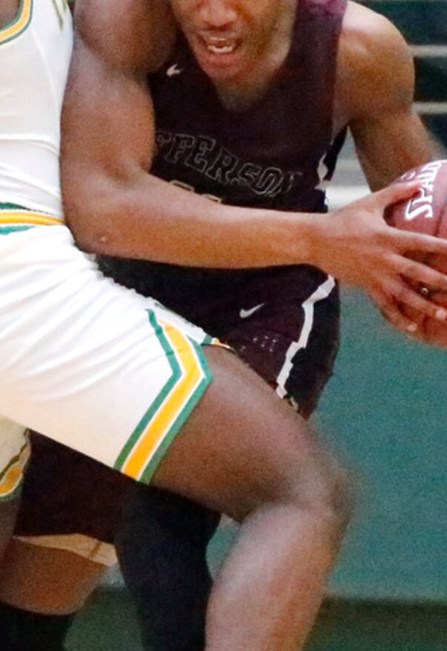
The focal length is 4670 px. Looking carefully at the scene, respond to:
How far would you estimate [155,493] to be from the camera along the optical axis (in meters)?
6.88

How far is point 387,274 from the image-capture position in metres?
6.38

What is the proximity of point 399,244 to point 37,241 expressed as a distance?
21.5 inches

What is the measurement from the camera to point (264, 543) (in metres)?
6.40

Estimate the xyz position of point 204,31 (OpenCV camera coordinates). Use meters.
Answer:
(-0.03, -0.41, 6.57)

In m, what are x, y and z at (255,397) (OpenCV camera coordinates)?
(0.04, 0.10, 6.52)

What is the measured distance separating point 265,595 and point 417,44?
5933mm

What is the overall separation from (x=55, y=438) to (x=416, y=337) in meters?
0.53

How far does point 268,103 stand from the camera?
6.88m

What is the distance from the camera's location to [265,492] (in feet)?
21.2

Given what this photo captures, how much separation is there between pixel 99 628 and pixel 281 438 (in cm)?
482

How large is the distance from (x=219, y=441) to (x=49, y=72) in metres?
0.65

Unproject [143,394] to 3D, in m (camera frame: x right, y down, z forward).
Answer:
(-0.11, 0.10, 6.40)

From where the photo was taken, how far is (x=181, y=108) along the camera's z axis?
695 cm

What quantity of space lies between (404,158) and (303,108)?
177 mm

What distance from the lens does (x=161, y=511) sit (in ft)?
22.5

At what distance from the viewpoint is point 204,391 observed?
6431 millimetres

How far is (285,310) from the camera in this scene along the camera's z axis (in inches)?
275
